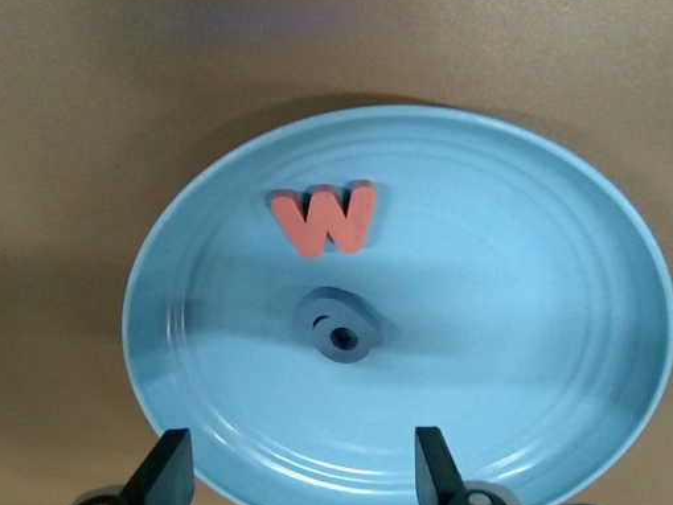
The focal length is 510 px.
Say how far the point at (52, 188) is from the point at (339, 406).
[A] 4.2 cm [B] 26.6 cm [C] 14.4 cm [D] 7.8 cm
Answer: [C] 14.4 cm
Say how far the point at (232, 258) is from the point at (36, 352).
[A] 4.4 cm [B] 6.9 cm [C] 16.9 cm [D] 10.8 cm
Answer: [D] 10.8 cm
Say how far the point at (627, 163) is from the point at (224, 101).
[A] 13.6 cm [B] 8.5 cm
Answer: [A] 13.6 cm
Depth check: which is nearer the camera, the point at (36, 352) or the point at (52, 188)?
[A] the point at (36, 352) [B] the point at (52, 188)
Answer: [B] the point at (52, 188)
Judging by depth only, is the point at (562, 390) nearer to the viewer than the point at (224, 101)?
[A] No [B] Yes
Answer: [A] No
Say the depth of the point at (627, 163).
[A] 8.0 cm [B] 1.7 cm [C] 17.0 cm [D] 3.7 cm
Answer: [C] 17.0 cm
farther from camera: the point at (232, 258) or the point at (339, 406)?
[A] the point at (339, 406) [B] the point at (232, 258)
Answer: [A] the point at (339, 406)
